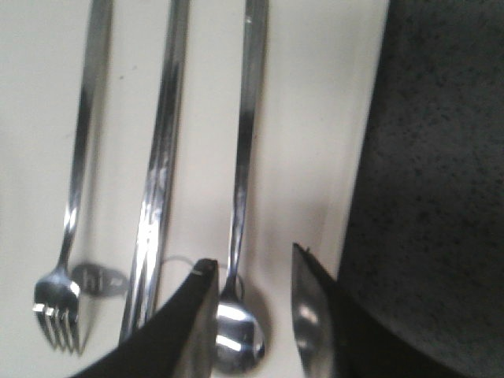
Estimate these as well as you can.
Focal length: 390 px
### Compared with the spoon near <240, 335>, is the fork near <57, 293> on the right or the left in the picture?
Left.

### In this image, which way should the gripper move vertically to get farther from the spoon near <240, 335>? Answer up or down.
Up.

